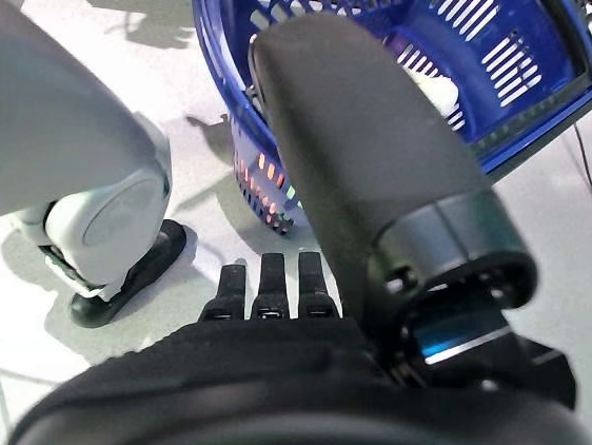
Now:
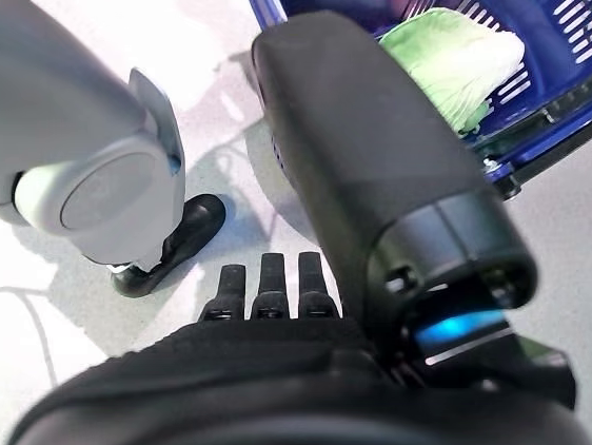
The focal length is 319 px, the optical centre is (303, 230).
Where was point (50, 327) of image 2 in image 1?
[1, 360]
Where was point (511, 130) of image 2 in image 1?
hidden
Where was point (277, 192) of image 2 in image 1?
[240, 217]
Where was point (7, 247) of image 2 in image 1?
out of view
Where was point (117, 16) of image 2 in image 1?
[80, 49]
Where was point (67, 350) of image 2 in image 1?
[20, 384]
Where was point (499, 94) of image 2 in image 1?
hidden
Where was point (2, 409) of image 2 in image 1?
out of view
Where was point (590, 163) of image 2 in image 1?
[526, 190]
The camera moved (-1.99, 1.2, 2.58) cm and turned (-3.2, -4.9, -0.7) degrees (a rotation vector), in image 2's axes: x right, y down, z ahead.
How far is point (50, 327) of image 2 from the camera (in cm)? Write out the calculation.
Match in image 1: (1, 360)
Lens distortion: small
Without the rotation = (1, 360) rotated by (3.2, 4.9, 0.7) degrees = (53, 328)
Shift in x = 53 − 50 = 3 px, too small to triangulate
Depth by eye ≈ 45.3 cm
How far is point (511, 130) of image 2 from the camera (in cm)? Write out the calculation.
Match in image 1: hidden, so can't triangulate
Depth by eye ≈ 26.2 cm
